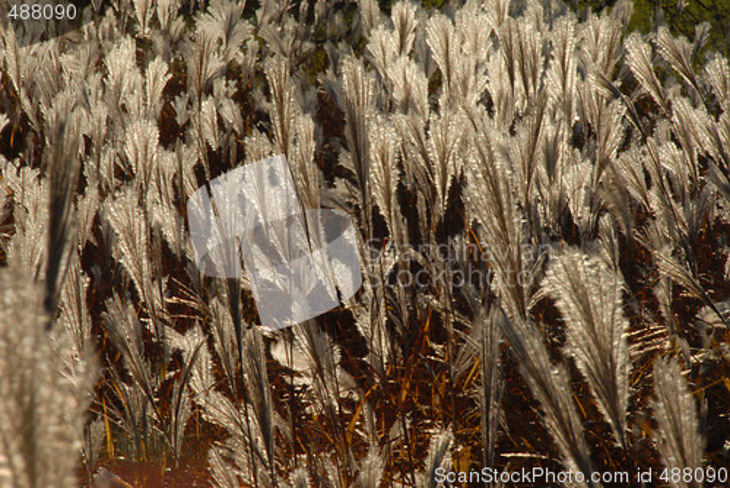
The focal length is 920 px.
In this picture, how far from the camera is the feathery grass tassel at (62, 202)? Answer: Close to 1021 mm.
